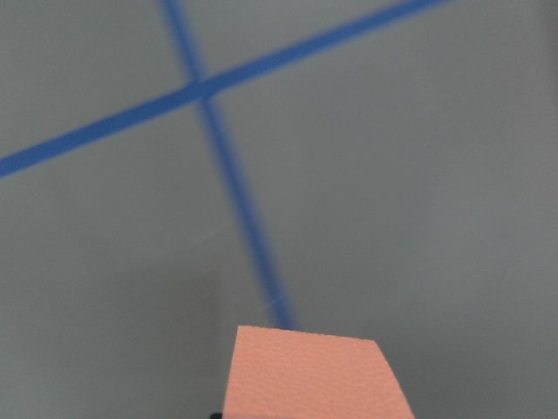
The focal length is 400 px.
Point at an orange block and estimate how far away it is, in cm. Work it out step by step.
Pixel: (337, 388)
Edges: (230, 372), (391, 372)
Apparent span = 391 − 230 = 161 px
Physical span ≈ 5.2 cm
Depth = focal length × physical span / apparent span = 400 × 5.2 / 161 = 12.9 cm
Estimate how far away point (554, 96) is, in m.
0.281
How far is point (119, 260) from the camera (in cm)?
24.2
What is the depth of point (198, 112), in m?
0.245
